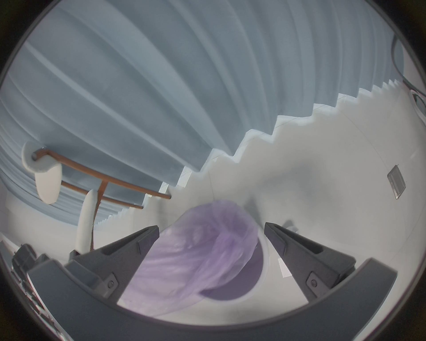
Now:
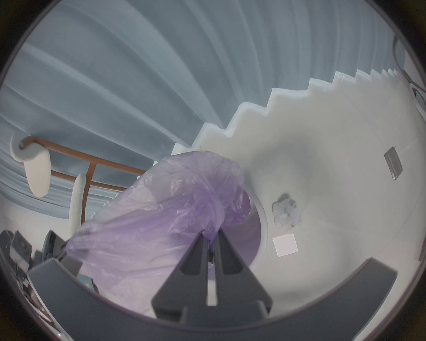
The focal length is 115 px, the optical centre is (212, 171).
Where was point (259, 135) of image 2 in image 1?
[265, 162]
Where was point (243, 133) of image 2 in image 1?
[250, 159]
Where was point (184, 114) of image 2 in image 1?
[194, 141]
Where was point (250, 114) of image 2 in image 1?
[256, 141]
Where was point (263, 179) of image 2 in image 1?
[268, 205]
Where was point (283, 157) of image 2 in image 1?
[287, 183]
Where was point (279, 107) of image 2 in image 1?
[284, 133]
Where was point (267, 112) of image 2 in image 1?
[273, 139]
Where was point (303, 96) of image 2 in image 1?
[306, 121]
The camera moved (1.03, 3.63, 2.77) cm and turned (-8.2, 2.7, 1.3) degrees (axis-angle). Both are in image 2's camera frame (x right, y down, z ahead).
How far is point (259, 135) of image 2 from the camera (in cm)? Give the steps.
Same point in image 1: (265, 162)
Lens distortion: small
Without the rotation = (265, 162) rotated by (8.2, -2.7, -1.3) degrees = (259, 144)
Disparity in y = 144 - 135 = 9 px, too small to triangulate
Depth by eye ~ 45.1 cm
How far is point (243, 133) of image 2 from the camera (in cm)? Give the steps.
Same point in image 1: (250, 159)
Lens distortion: small
Without the rotation = (250, 159) rotated by (8.2, -2.7, -1.3) degrees = (244, 141)
Disparity in y = 141 - 133 = 8 px, too small to triangulate
Depth by eye ~ 48.6 cm
